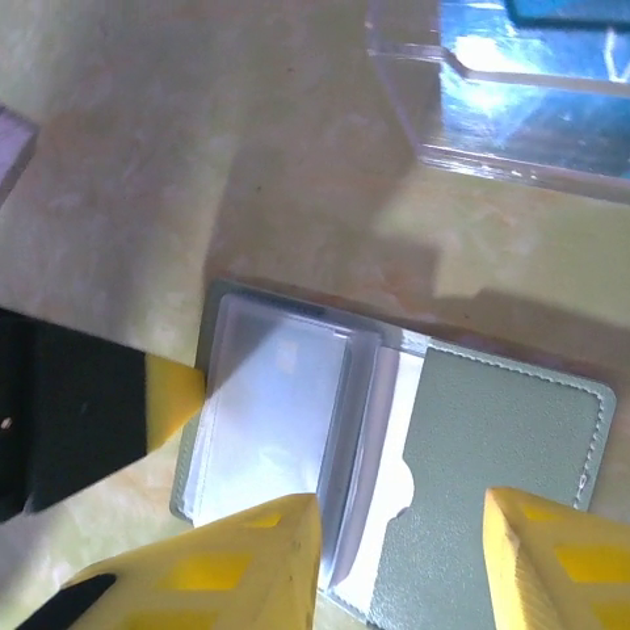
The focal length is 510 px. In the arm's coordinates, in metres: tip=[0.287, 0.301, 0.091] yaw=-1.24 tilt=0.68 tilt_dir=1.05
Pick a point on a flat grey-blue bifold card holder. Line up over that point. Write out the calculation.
Flat grey-blue bifold card holder: pixel (507, 446)
Spot straight below the gripper: (507, 448)
Error right in the image ≈ -0.001 m
Error up in the image ≈ 0.000 m
Image right, in the arm's axes = (cos(yaw), sin(yaw)) = (cos(-1.24), sin(-1.24)) = (0.325, -0.946)
Image up, in the arm's axes = (-sin(yaw), cos(yaw)) = (0.946, 0.325)
Move = error right * image right + error up * image up = -0.001 * (0.325, -0.946) + 0.000 * (0.946, 0.325) = (0.000, 0.001) m
New position = tip + move = (0.287, 0.301) + (0.000, 0.001) = (0.287, 0.302) m
Length of the move = sqrt(0.000^2 + 0.001^2) = 0.001 m
Lined up before the move (within 0.02 m)? 0.001 < 0.02, so yes
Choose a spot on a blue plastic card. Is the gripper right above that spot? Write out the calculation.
Blue plastic card: pixel (599, 93)
Spot straight below the gripper: (507, 448)
Error right in the image ≈ 0.032 m
Error up in the image ≈ 0.092 m
Image right, in the arm's axes = (cos(yaw), sin(yaw)) = (cos(-1.24), sin(-1.24)) = (0.325, -0.946)
Image up, in the arm's axes = (-sin(yaw), cos(yaw)) = (0.946, 0.325)
Move = error right * image right + error up * image up = 0.032 * (0.325, -0.946) + 0.092 * (0.946, 0.325) = (0.097, 0.000) m
New position = tip + move = (0.287, 0.301) + (0.097, 0.000) = (0.384, 0.301) m
Length of the move = sqrt(0.097^2 + 0.000^2) = 0.097 m
Lined up (within 0.02 m)? 0.097 >= 0.02, so no
